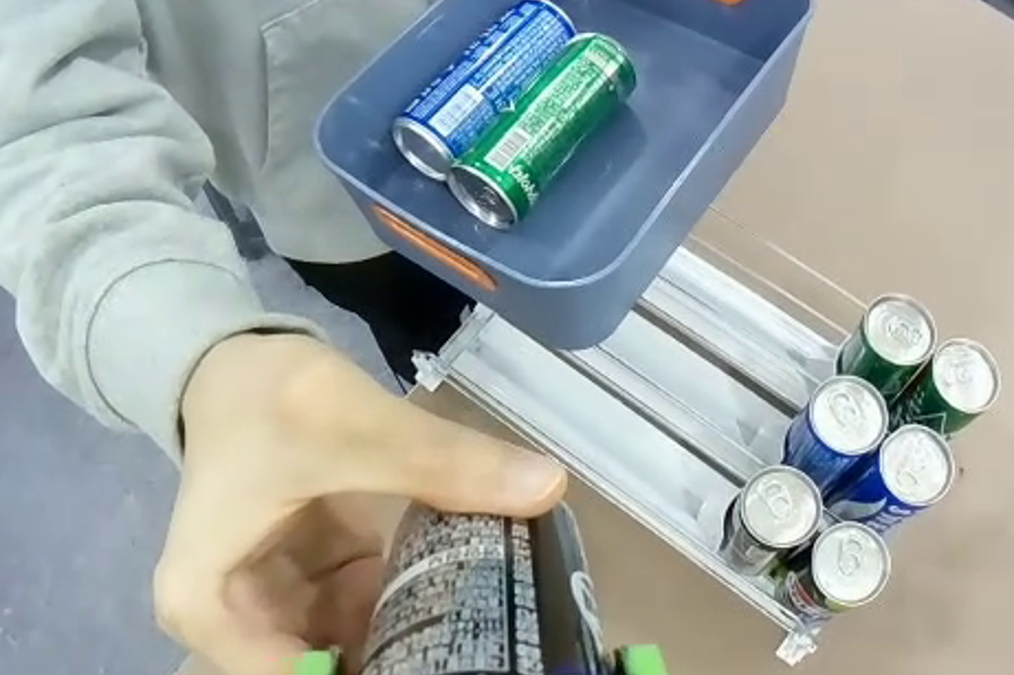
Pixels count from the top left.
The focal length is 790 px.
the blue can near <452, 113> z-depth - 17 inches
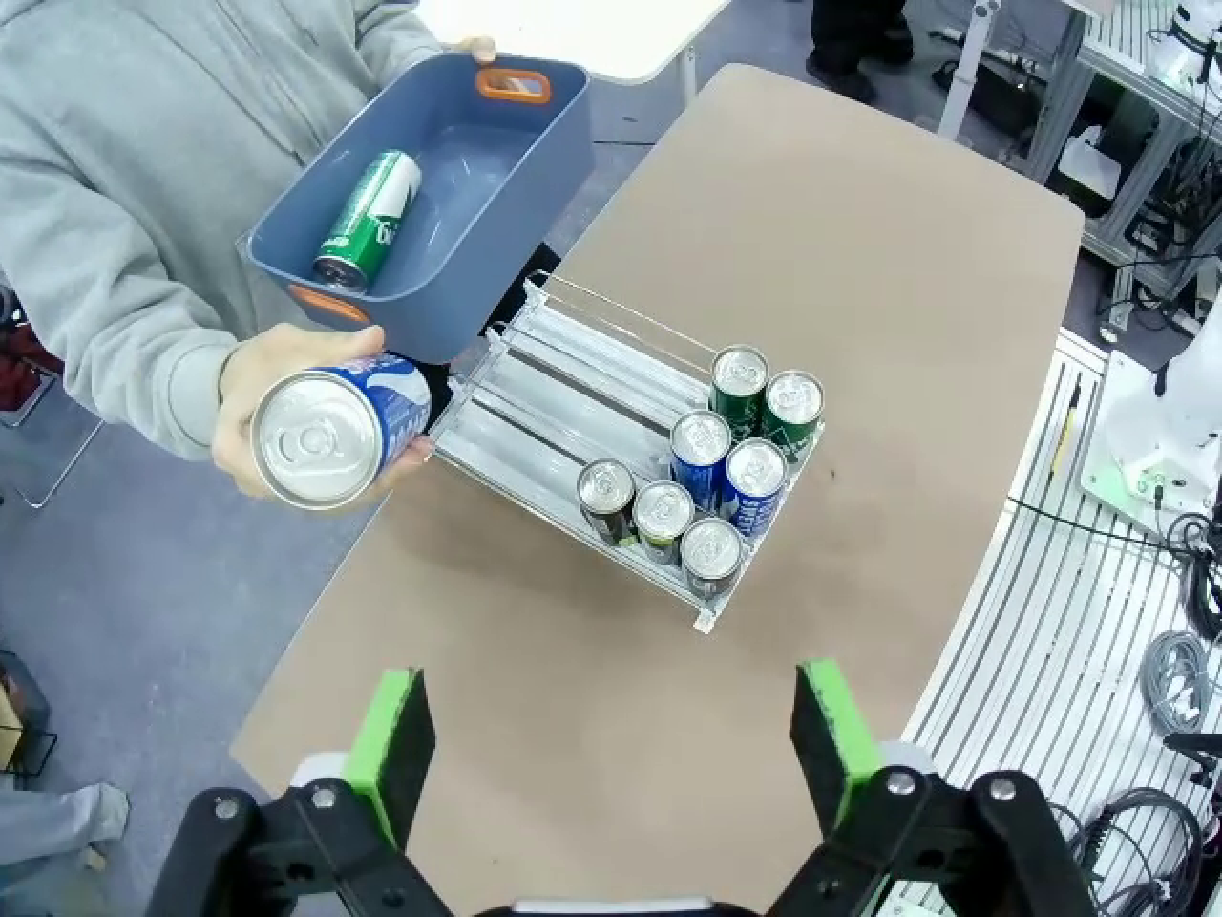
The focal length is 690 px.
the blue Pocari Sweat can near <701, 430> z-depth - 23 inches
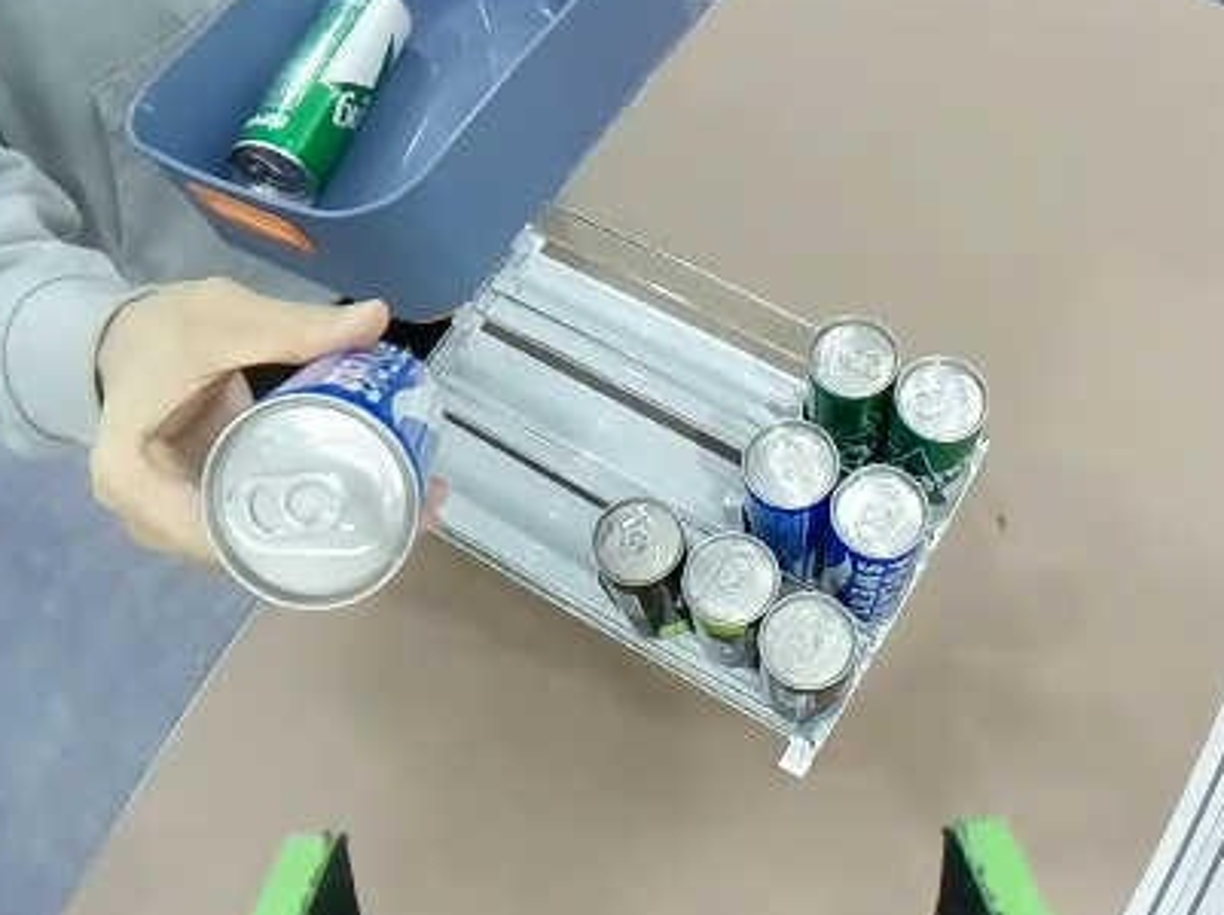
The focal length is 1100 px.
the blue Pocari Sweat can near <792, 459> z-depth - 23 inches
